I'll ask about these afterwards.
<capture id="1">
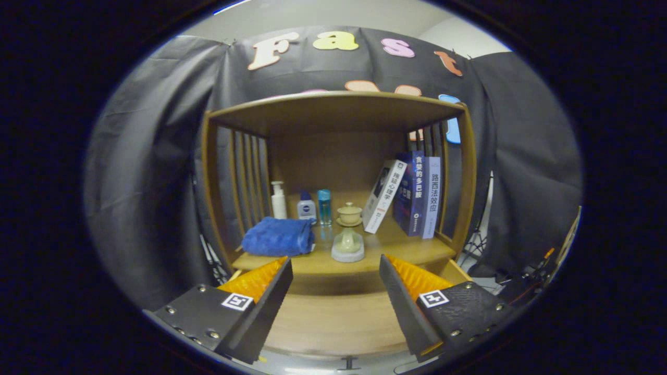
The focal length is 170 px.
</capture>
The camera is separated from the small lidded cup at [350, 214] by 52cm.
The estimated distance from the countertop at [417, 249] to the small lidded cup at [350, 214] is 24cm.
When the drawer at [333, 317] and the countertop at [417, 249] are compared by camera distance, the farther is the countertop.
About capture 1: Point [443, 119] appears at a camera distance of 34cm.
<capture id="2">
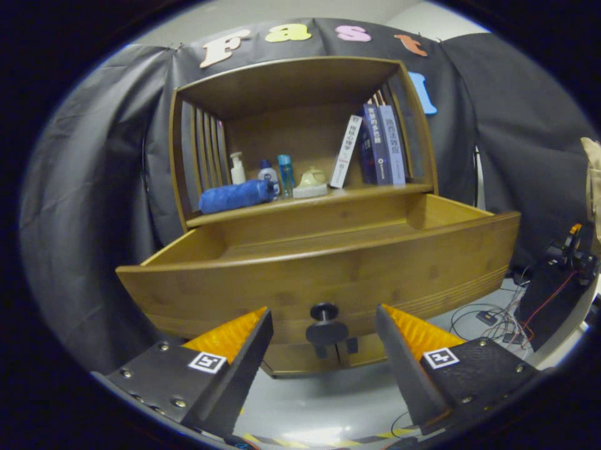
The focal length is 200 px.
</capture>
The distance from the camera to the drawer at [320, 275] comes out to 18cm.
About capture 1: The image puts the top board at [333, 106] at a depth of 31cm.
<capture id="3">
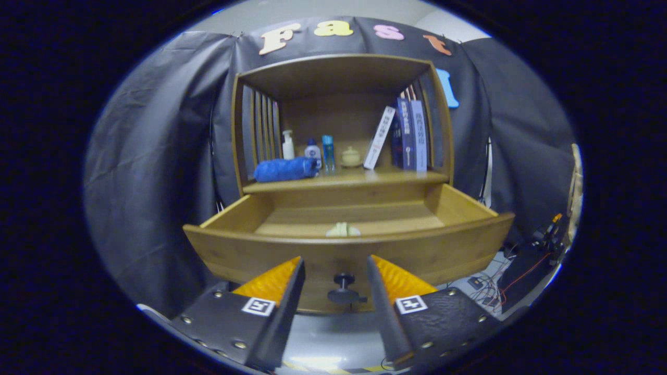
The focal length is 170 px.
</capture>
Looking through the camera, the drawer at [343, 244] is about 19cm away.
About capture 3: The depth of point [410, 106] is 41cm.
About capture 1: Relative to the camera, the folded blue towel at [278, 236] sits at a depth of 36cm.
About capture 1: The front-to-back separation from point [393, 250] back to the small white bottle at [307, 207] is 18cm.
